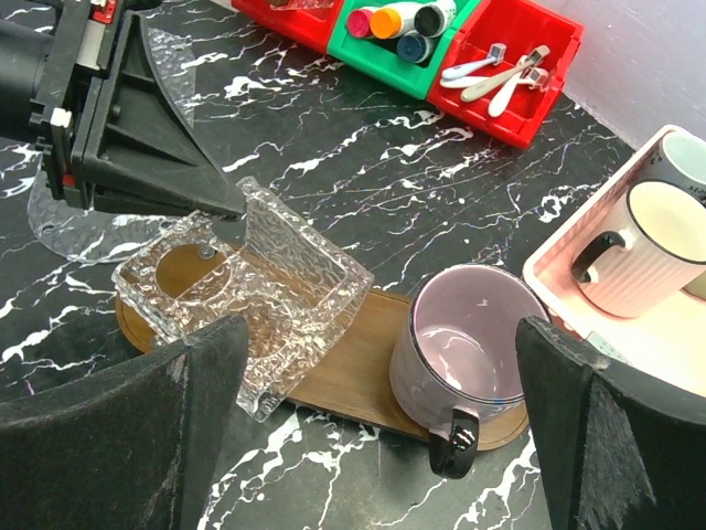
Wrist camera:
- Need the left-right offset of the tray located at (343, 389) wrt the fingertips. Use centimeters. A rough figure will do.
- Left by 3 centimeters.
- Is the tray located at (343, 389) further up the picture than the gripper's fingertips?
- No.
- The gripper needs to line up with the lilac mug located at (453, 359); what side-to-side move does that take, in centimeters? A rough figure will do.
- Right by 4 centimeters.
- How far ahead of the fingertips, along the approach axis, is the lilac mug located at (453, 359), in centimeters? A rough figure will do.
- 9 centimeters.
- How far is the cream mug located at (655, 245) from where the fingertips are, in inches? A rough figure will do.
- 11 inches.
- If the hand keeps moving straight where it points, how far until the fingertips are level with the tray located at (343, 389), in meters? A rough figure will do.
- 0.07 meters.
